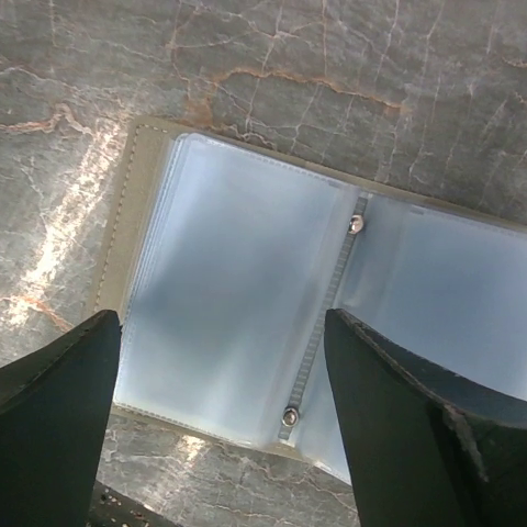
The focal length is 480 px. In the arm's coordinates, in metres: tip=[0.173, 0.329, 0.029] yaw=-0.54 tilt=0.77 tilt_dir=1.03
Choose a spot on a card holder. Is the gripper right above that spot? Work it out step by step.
Card holder: at (239, 249)
Where the gripper would land: (223, 310)
Error right in the picture ≈ 0.006 m
Error up in the picture ≈ 0.021 m
Picture right, in the arm's axes = (cos(yaw), sin(yaw)) = (cos(-0.54), sin(-0.54)) = (0.858, -0.514)
Picture up, in the arm's axes = (-sin(yaw), cos(yaw)) = (0.514, 0.858)
Move = error right × picture right + error up × picture up = 0.006 × (0.858, -0.514) + 0.021 × (0.514, 0.858) = (0.016, 0.015) m
New position = tip + move = (0.173, 0.329) + (0.016, 0.015) = (0.189, 0.344) m
Length of the move = √(0.016² + 0.015²) = 0.022 m
Lined up (within 0.02 m)? 0.022 ≥ 0.02, so no
